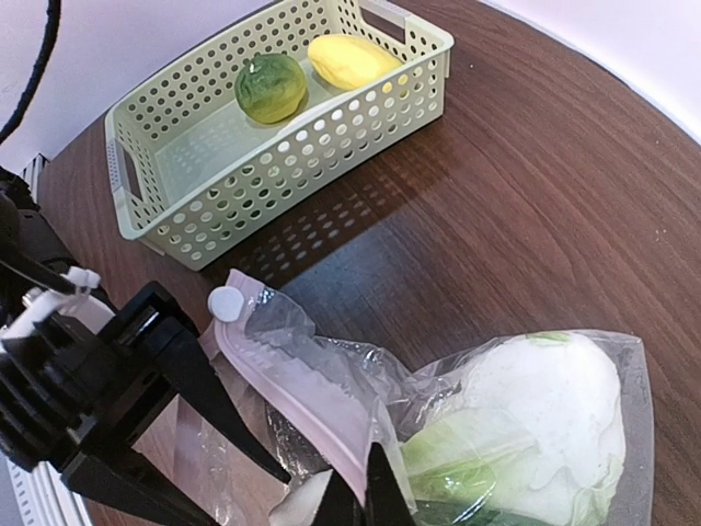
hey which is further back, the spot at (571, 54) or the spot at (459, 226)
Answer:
the spot at (571, 54)
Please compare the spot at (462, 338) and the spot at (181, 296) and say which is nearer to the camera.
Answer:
the spot at (462, 338)
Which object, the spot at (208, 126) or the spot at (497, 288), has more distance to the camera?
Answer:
the spot at (208, 126)
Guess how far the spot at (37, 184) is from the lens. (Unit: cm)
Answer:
45.3 centimetres
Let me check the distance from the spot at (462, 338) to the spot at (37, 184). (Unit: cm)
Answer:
66.5 centimetres
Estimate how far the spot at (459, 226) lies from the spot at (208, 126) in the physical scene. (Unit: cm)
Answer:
29.3 centimetres
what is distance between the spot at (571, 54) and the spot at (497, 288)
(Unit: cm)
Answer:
31.5 centimetres
